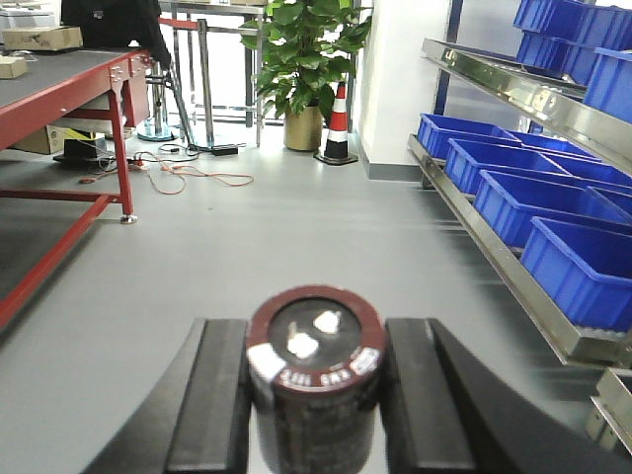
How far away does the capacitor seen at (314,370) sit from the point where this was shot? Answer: 0.09 m
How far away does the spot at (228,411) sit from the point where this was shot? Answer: 0.08 m
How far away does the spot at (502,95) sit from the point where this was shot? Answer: 1.74 m
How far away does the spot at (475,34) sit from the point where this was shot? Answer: 2.55 m
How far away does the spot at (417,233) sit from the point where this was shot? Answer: 2.44 m
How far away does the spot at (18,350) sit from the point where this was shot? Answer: 1.59 m
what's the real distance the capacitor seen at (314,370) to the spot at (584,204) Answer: 2.06 m
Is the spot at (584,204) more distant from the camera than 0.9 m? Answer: yes
